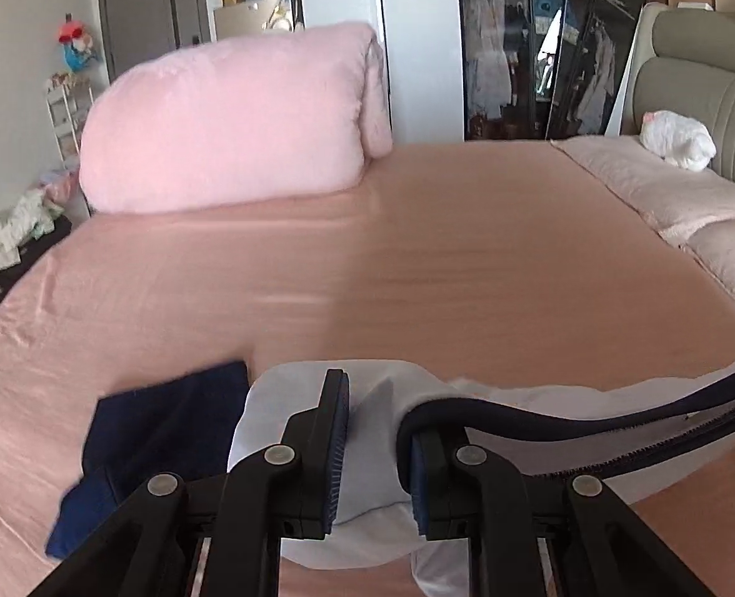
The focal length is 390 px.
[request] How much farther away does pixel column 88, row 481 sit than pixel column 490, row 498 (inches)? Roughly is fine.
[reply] 7 inches
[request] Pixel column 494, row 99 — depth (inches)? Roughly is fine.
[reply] 68 inches
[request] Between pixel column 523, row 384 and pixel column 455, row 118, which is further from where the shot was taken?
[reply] Pixel column 455, row 118
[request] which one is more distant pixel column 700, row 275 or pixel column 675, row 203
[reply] Pixel column 675, row 203
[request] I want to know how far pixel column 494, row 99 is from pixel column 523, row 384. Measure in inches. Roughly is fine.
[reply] 72 inches
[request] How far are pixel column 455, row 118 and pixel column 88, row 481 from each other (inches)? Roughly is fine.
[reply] 79 inches
